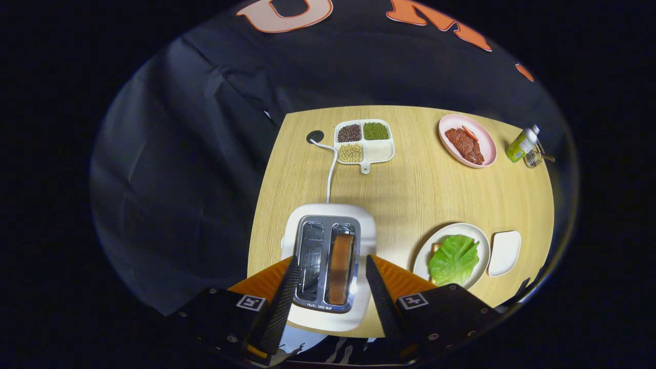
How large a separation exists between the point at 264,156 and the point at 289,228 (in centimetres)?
82.6

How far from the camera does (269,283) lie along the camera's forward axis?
94mm

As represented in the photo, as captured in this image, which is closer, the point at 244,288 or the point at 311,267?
the point at 244,288

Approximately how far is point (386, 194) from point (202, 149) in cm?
81.5

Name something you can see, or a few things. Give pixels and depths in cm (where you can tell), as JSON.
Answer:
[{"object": "plate", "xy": [474, 231], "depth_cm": 27.0}, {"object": "toaster", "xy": [328, 266]}]

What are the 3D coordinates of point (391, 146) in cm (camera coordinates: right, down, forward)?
(15.5, -13.7, 41.4)

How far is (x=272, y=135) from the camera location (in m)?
0.873

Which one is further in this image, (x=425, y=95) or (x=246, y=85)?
(x=246, y=85)

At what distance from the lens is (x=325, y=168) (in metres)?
0.454

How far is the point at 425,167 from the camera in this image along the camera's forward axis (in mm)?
385

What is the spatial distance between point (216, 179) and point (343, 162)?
0.669 m

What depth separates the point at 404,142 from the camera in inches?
16.92

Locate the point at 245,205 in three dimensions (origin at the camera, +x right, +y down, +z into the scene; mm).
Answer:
(-514, 94, 889)

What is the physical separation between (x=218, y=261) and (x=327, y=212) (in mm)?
743

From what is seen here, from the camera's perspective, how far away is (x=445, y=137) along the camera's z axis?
15.51 inches

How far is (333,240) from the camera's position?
0.204 metres

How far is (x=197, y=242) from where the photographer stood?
52.0 centimetres

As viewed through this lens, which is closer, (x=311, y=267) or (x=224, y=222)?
(x=311, y=267)
